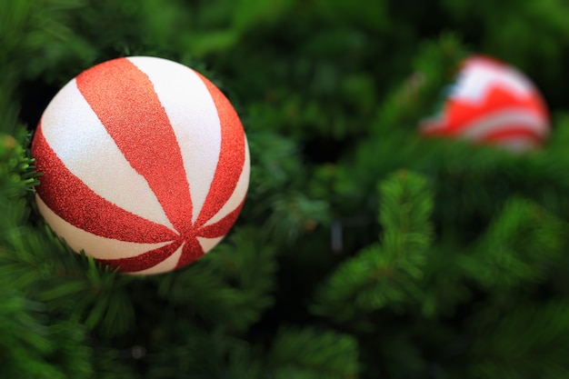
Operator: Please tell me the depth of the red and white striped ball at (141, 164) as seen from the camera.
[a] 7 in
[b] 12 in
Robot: b
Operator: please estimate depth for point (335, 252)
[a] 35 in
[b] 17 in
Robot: b
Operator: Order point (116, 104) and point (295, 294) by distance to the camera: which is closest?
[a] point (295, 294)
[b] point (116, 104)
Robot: b
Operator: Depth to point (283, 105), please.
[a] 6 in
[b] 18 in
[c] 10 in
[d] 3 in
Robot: b
